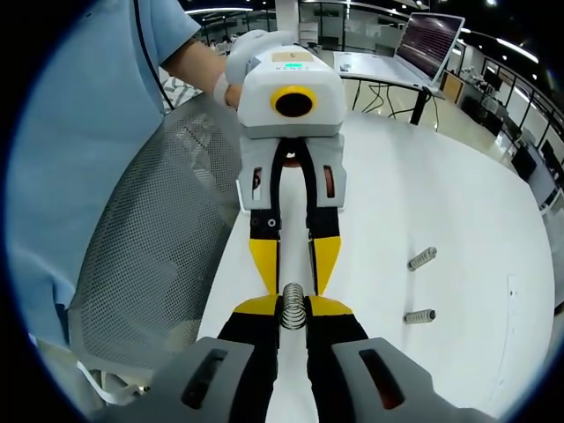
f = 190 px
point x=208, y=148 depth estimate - 26.9 cm
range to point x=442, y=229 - 24.4 cm
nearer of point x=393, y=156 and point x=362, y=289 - point x=362, y=289
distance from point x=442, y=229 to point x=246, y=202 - 31.8 cm
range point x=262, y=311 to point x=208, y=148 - 26.8 cm
